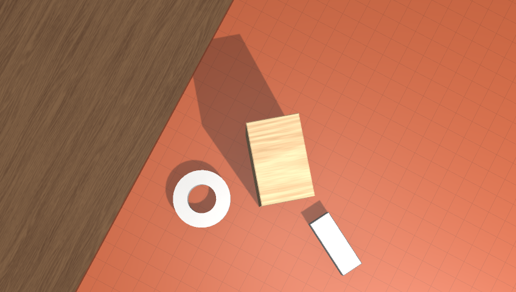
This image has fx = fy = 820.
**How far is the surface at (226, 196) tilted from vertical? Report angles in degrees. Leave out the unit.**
90

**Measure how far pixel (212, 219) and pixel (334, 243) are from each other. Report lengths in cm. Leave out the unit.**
13.7

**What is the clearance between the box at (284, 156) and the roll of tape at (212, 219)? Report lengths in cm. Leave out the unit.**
2.9

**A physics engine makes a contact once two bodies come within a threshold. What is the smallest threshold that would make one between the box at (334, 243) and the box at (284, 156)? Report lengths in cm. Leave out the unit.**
2.6

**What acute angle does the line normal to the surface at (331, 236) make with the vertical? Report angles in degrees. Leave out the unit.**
0

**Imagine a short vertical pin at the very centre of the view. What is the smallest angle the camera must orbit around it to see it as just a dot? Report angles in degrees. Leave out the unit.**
5

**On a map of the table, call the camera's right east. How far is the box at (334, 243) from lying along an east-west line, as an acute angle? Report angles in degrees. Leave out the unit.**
57

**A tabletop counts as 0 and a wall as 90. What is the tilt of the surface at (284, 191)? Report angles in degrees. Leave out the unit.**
0

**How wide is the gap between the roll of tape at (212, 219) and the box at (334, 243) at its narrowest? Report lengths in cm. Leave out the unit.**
9.1

